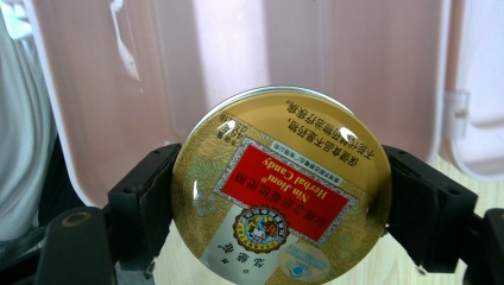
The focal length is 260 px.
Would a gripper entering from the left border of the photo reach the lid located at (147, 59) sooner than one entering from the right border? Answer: yes
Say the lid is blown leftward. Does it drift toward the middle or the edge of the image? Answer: the edge
